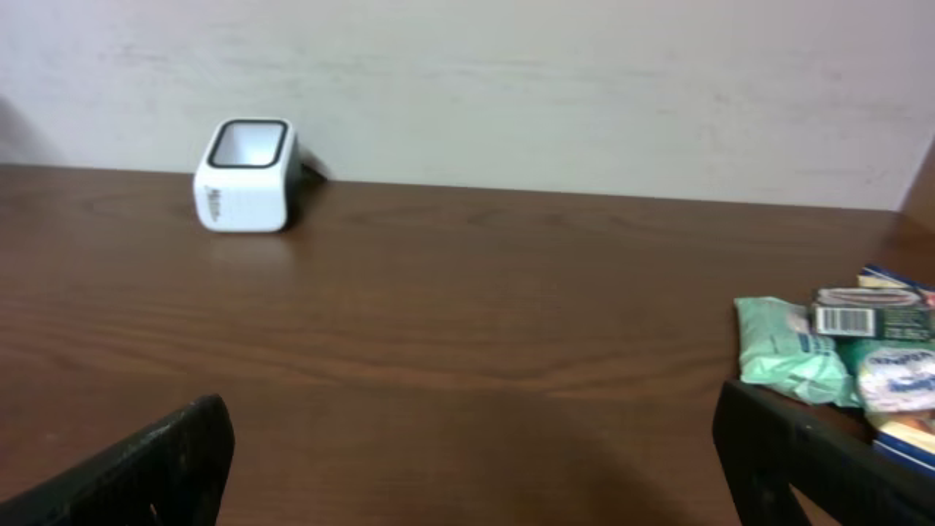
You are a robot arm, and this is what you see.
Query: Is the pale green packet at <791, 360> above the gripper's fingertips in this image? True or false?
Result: True.
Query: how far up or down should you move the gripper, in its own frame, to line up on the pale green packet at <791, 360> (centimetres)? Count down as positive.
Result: 12.2
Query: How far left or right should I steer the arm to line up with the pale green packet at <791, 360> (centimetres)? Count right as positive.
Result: 22.1
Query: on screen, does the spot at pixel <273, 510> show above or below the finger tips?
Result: Below.
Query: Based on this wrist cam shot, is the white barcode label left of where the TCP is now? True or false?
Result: False.
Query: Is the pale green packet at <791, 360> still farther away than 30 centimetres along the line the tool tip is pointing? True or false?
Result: False.
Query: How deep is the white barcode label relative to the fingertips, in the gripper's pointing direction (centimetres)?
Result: 21.3
